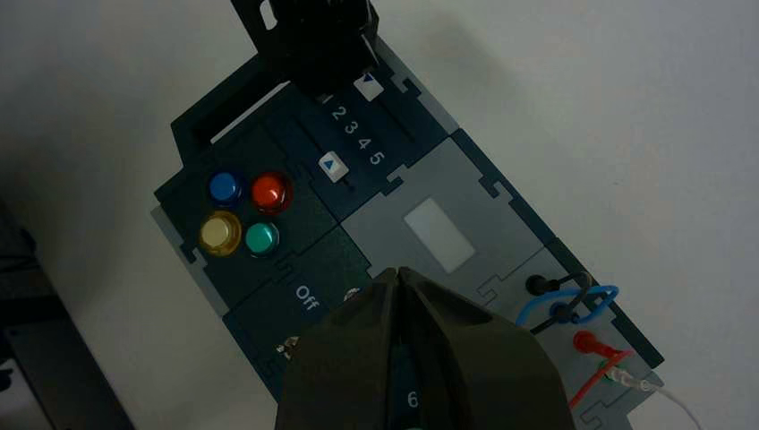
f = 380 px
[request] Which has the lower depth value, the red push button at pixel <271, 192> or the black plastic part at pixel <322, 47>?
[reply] black plastic part
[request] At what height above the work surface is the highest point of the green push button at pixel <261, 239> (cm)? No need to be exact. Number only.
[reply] 10
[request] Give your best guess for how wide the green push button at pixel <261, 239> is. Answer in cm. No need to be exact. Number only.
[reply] 2
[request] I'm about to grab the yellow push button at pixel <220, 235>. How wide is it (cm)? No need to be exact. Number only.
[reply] 3
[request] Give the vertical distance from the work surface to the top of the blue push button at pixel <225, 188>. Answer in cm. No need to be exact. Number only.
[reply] 9
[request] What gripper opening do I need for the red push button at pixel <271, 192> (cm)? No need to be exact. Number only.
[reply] 3
